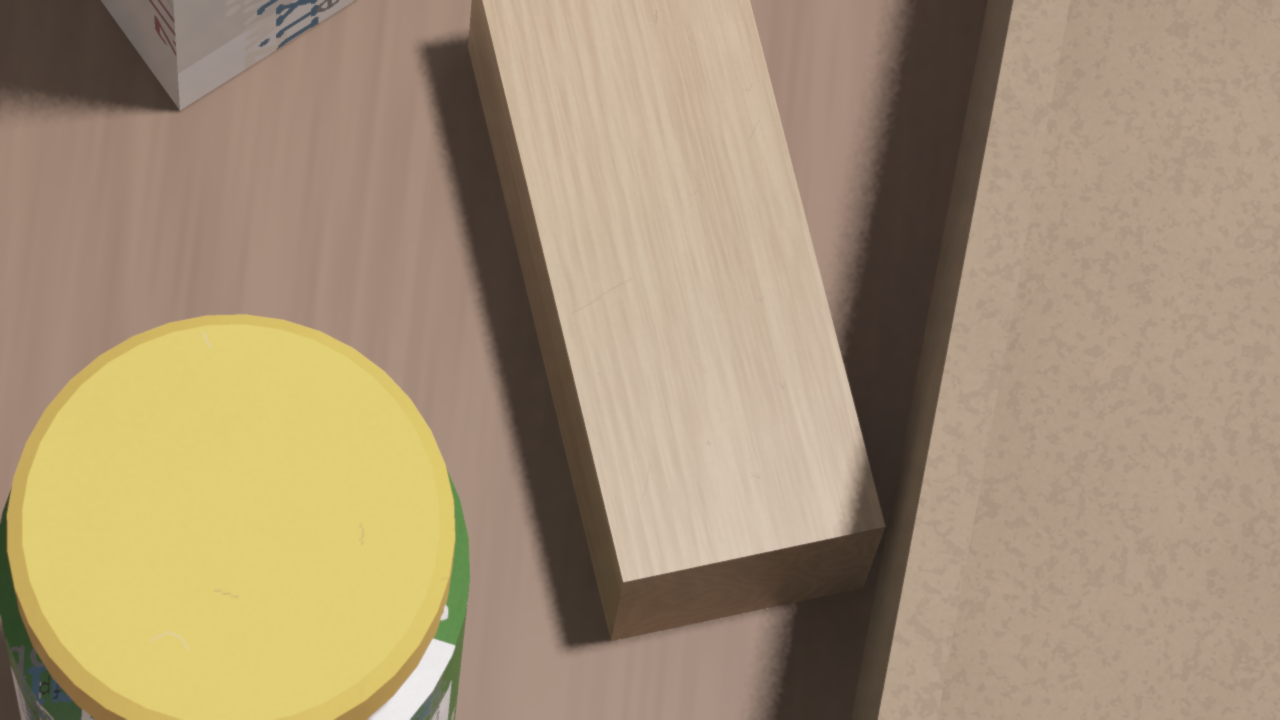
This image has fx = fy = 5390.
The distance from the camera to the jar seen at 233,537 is 0.68 m.
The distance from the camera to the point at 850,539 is 0.80 m.
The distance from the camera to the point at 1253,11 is 0.86 m.
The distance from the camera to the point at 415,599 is 0.68 m.
